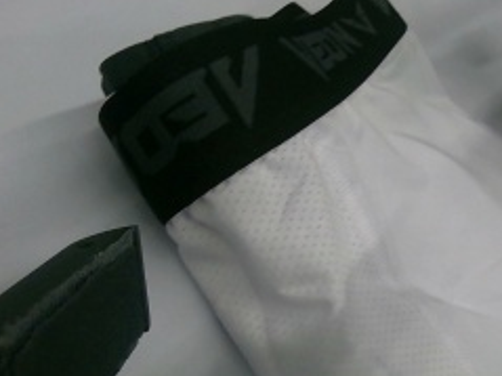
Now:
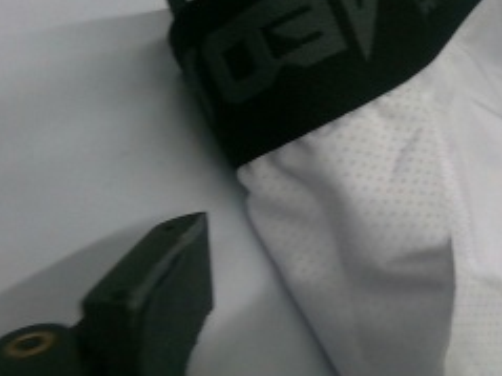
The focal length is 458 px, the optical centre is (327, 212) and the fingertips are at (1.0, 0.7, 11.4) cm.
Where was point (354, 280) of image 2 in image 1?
[266, 305]
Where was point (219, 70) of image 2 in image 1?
[135, 150]
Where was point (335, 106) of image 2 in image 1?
[224, 168]
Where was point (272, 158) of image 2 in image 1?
[186, 214]
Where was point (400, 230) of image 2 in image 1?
[290, 260]
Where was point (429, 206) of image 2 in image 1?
[315, 238]
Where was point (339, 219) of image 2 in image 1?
[242, 257]
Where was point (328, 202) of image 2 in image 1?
[234, 244]
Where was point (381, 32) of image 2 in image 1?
[261, 102]
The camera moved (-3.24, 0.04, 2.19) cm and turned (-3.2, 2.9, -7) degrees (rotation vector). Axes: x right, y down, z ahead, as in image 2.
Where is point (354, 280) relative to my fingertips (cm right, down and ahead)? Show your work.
Match in image 1: (266, 305)
Lens distortion: small
With the camera's turn undone = (266, 305) rotated by (3.2, -2.9, 7) degrees = (234, 270)
Parallax in x = 234 - 354 = -120 px
Pixels from centre = 234 - 327 = -93 px
Depth = (focal length · move right - pixels from centre · move ahead) / parallax = (458 · (-3.24) - (-93) · 2.19) / (-120) = (-1483.92 - (-203.67)) / (-120) = -1280.25 / (-120) = 10.7 cm
Right of the camera = (x - centre x) · depth / focal length = (354 - 327) · 10.7 / 458 = 0.6 cm
Down from the camera = (y - centre y) · depth / focal length = (280 - 212) · 10.7 / 458 = 1.6 cm
From the fingertips = (right, down, depth) - fingertips = (0.6, 1.6, 10.7) - (1.0, 0.7, 11.4) = (-0.4, 0.9, -0.7) cm
Between the fingers? yes
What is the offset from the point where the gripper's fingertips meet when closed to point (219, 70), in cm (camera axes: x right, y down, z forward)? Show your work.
Match in image 1: (135, 150)
Lens distortion: small
With the camera's turn undone = (135, 150) rotated by (3.2, -2.9, 7) degrees = (116, 97)
Parallax in x = 116 - 219 = -103 px
Pixels from centre = 116 - 327 = -211 px
Depth = (focal length · move right - pixels from centre · move ahead) / parallax = (458 · (-3.24) - (-211) · 2.19) / (-103) = (-1483.92 - (-462.09)) / (-103) = -1021.83 / (-103) = 9.9 cm
Right of the camera = (x - centre x) · depth / focal length = (219 - 327) · 9.9 / 458 = -2.3 cm
Down from the camera = (y - centre y) · depth / focal length = (70 - 212) · 9.9 / 458 = -3.1 cm
From the fingertips = (right, down, depth) - fingertips = (-2.3, -3.1, 9.9) - (1.0, 0.7, 11.4) = (-3.3, -3.8, -1.5) cm
Between the fingers? no
